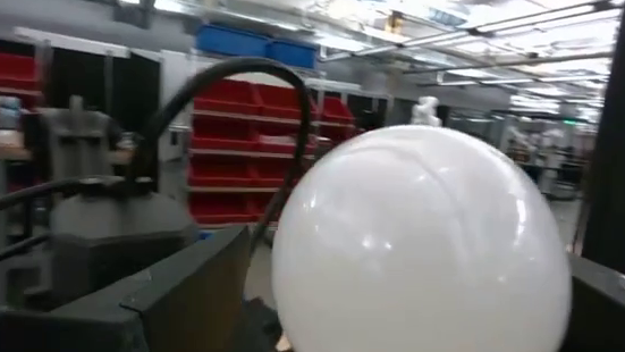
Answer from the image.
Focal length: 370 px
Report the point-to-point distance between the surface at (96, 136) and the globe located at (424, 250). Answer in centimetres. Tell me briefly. Around 38.1 centimeters, point to point.
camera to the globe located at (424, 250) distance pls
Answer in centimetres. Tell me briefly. Depth: 6.7 centimeters.
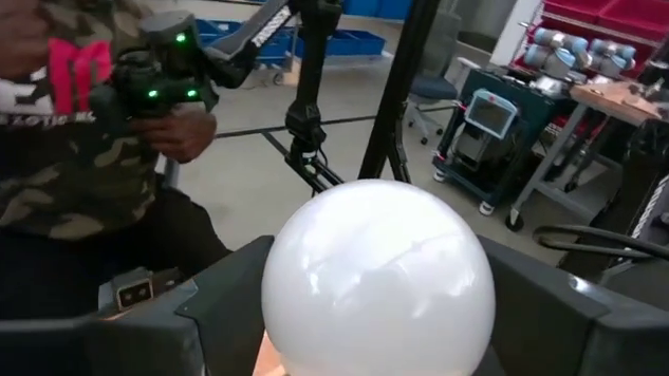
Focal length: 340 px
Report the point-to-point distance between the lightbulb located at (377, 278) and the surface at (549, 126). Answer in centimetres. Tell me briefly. Around 249.2 centimeters, point to point.
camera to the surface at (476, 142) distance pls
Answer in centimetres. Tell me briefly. Depth: 241.1 centimeters.
